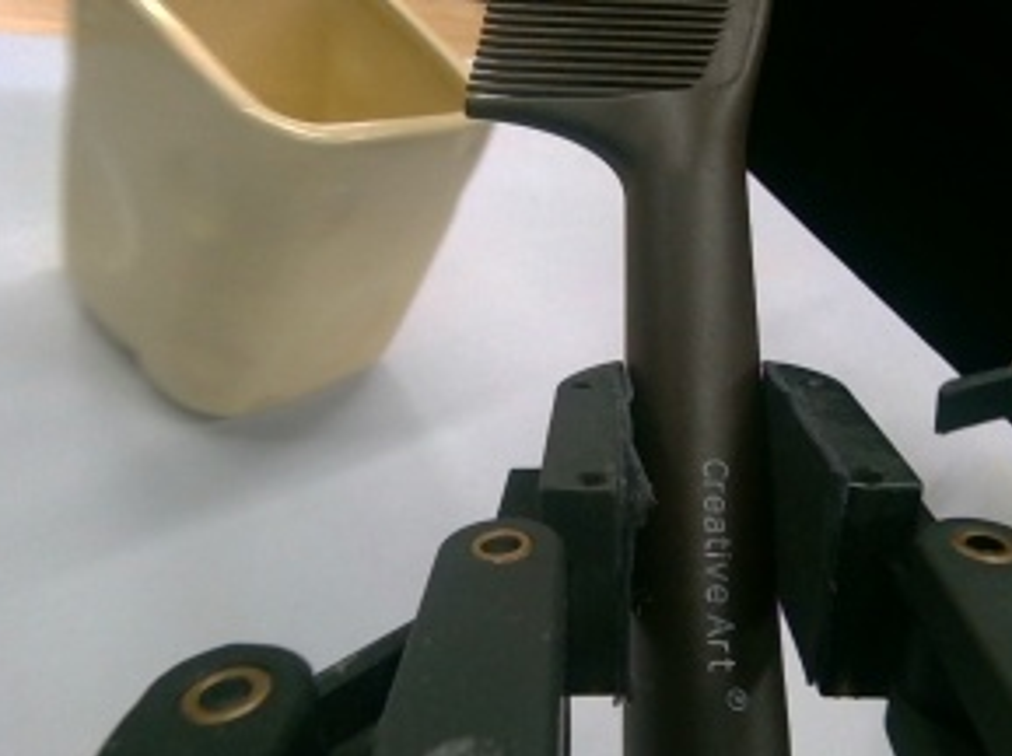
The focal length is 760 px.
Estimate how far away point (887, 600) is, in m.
0.077
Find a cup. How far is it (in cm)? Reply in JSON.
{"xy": [250, 194], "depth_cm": 17.5}
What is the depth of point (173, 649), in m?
0.192
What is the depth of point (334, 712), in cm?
6.4
